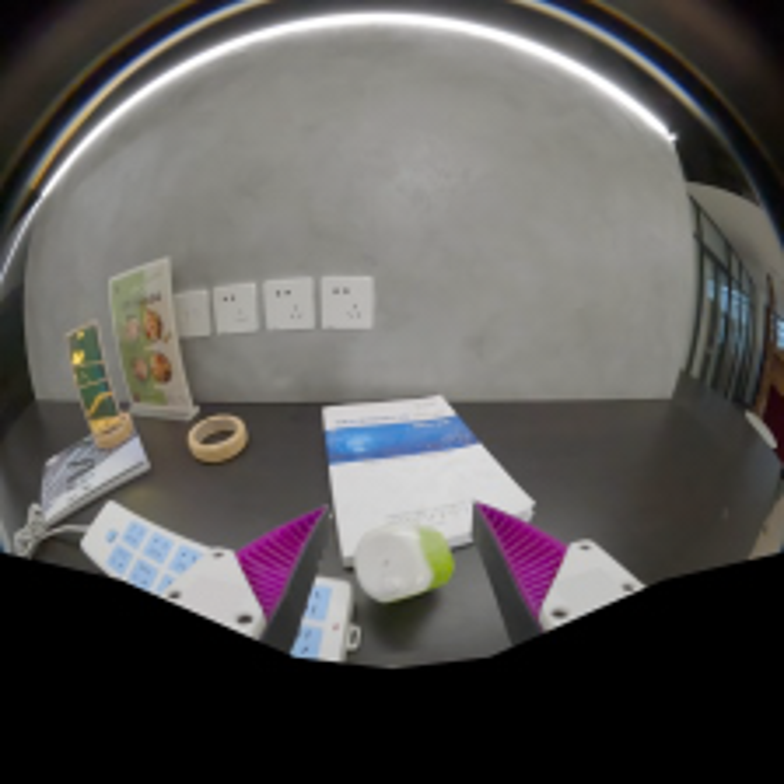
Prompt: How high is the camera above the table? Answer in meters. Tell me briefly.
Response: The camera is at 0.271 meters.

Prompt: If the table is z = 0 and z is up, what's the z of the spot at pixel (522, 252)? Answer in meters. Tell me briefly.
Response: Its height is 0.300 meters.

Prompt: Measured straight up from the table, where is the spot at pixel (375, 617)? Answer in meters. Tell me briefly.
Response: Its height is 0.000 meters.

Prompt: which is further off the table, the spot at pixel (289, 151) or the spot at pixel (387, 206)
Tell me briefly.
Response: The spot at pixel (289, 151) is higher.

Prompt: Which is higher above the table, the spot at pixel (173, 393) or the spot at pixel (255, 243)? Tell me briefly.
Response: The spot at pixel (255, 243) is higher.

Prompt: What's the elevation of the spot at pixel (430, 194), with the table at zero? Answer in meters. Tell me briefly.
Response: It's 0.386 meters up.

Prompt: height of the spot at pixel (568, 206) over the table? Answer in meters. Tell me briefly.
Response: It's 0.419 meters up.

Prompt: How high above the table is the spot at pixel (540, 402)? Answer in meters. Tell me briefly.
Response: It's 0.000 meters up.

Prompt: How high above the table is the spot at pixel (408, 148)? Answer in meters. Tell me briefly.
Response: Its height is 0.474 meters.

